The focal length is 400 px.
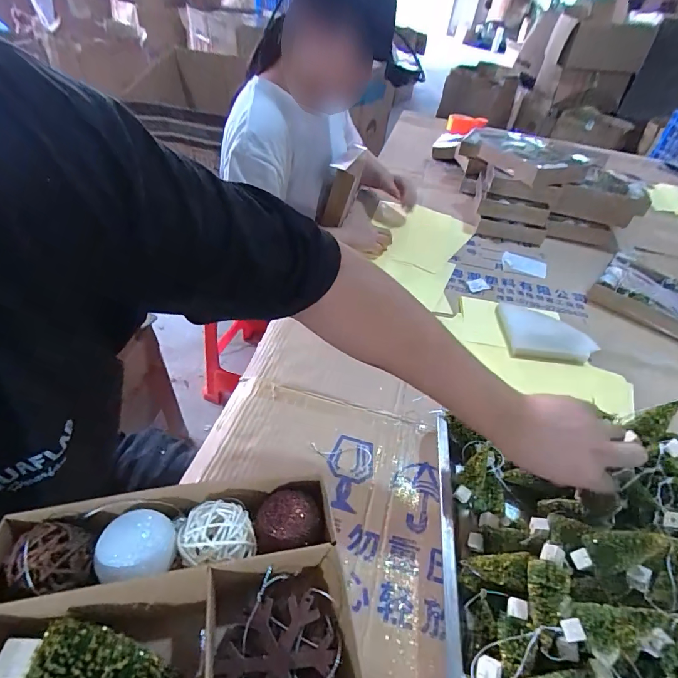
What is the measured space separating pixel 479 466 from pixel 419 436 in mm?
92

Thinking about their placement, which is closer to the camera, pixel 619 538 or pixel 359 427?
pixel 619 538

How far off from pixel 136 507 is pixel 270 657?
0.10 metres

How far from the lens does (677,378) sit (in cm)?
68.4

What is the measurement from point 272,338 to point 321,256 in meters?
0.34

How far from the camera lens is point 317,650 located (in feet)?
0.61

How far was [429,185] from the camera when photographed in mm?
1211

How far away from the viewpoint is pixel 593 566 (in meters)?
0.36

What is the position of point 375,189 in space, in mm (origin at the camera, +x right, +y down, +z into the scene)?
(98, -402, 1065)

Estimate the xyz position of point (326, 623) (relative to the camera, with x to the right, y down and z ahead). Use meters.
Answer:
(-0.006, 0.142, 0.197)

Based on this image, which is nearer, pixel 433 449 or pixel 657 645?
pixel 657 645

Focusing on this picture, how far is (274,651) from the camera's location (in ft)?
0.61

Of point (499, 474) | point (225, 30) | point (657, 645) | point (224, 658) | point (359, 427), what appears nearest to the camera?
point (224, 658)

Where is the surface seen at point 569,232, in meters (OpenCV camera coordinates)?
(0.584, -0.269, 1.003)

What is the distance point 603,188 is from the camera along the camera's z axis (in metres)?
0.93

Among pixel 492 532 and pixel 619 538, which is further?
pixel 492 532

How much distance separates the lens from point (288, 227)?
31.9cm

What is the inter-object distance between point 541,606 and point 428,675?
0.12m

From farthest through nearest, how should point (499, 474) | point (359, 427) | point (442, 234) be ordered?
point (442, 234)
point (359, 427)
point (499, 474)

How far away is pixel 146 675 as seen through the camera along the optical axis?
0.579 ft

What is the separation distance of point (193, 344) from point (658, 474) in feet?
4.67

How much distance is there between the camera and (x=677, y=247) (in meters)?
1.04

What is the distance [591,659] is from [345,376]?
17.43 inches
